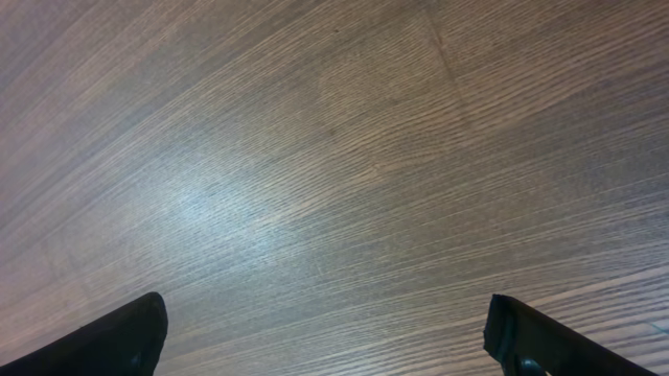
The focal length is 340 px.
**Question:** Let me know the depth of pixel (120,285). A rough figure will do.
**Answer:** 363 mm

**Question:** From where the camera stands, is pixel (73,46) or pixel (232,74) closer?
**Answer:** pixel (232,74)

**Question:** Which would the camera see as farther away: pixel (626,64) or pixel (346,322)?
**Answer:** pixel (346,322)

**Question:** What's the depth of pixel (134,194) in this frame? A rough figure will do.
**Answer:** 347 mm

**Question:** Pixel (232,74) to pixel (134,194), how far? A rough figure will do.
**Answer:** 165 mm

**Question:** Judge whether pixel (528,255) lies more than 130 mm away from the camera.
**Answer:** yes

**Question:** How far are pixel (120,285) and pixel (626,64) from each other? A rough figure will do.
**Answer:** 475 mm

